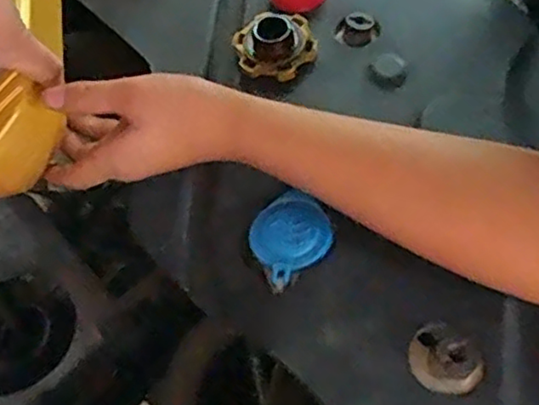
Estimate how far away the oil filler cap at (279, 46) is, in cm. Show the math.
Edge pixels: (231, 45), (317, 45)
Physical span: about 6.6 cm
Span in pixels = 317 - 231 = 86 px
Focal length: about 650 px
Distance = focal length * physical span / span in pixels = 650 * 6.6 / 86 = 49.9 cm
